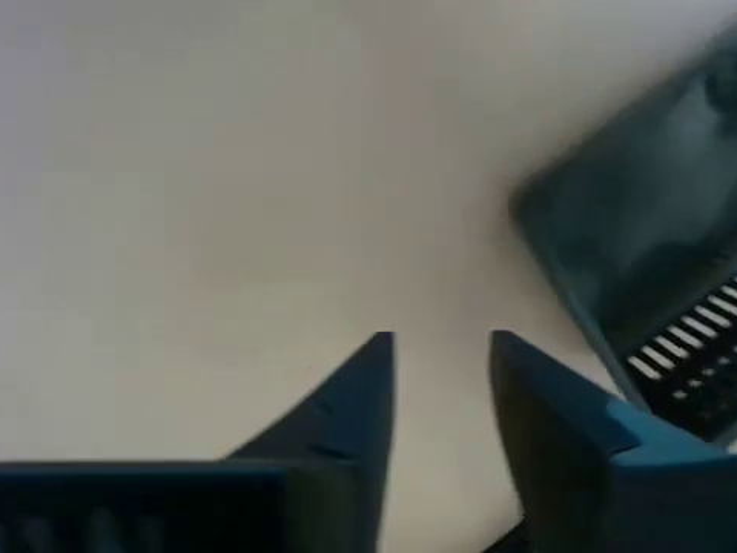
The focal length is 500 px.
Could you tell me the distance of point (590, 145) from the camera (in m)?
0.19

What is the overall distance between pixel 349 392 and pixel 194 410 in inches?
5.49

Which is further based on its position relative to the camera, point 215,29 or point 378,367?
point 215,29

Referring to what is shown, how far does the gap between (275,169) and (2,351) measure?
0.11 metres

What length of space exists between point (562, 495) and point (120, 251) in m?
0.17

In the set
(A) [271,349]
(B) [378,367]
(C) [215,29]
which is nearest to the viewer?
(B) [378,367]

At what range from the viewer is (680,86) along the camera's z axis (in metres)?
0.19

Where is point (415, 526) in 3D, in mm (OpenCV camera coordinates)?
(21, 109, 217)

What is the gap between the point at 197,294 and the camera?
187 mm

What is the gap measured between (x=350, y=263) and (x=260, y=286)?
0.113 ft

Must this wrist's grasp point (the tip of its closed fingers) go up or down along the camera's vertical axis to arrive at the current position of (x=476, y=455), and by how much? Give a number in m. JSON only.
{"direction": "down", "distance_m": 0.059}

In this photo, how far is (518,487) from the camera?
8.7cm

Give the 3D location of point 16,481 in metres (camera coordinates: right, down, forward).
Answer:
(-0.024, 0.014, 0.035)

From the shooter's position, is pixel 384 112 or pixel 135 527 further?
pixel 384 112

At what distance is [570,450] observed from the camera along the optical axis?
0.07 metres

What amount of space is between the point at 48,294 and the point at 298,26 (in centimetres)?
12.6

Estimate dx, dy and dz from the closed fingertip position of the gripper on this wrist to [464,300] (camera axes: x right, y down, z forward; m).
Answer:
(0.019, -0.009, 0.091)

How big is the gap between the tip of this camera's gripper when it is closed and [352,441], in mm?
51

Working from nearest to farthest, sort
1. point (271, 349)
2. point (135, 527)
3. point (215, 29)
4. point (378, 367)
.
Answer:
1. point (135, 527)
2. point (378, 367)
3. point (215, 29)
4. point (271, 349)

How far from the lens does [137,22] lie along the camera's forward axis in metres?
0.17

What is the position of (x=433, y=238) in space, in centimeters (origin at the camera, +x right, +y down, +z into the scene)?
(2.5, -1.5, 19.2)

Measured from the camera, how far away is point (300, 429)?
0.213 ft

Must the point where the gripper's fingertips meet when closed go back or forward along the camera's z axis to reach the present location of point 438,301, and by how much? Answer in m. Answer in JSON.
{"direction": "forward", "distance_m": 0.090}

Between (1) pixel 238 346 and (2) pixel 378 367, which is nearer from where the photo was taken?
(2) pixel 378 367

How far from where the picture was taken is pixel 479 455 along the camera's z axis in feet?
0.70

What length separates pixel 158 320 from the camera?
0.614ft

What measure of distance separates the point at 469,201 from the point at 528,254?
0.03 meters
